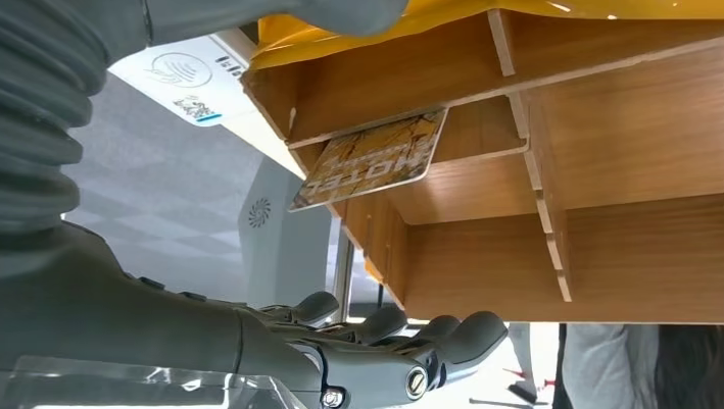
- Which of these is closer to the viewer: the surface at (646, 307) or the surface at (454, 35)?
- The surface at (454, 35).
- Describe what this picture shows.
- A dark grey robotic hand and arm are seen beside a wooden shelf unit with compartments, where a card printed with the word HOTEL sticks out, with a grey surface and a person's clothing in the background.
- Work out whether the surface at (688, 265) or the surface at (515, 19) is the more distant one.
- The surface at (688, 265).
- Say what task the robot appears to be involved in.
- The robot seems to be handling a hotel card at a wooden compartment shelf.
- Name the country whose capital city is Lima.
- Lima is the capital of Peru.
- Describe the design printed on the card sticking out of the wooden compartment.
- It has a golden-brown picture of tree branches with pale lettering over it.
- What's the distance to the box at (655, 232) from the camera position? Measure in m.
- 0.216 metres.
